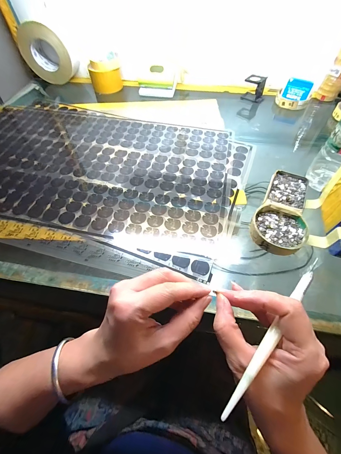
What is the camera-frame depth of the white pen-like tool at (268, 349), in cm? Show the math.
Edges: (317, 258), (225, 419)
Real size across the view ≈ 15.2 cm
Size in the image = √((317 − 225)² + (419 − 258)²) = 185 px
Focal length ≈ 210 px
Depth = focal length × real size ÷ size in the image = 210 × 15.2 ÷ 185 = 17.3 cm
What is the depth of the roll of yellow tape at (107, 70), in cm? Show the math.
Edges: (100, 53), (111, 94)
Real size across the view ≈ 11.8 cm
Size in the image = √((111 − 100)² + (94 − 53)²) = 42 px
Depth = focal length × real size ÷ size in the image = 210 × 11.8 ÷ 42 = 59.0 cm
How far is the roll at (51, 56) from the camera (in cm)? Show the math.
Edges: (18, 26), (73, 77)
Real size across the view ≈ 21.6 cm
Size in the image = √((73 − 18)² + (77 − 26)²) = 75 px
Depth = focal length × real size ÷ size in the image = 210 × 21.6 ÷ 75 = 60.5 cm
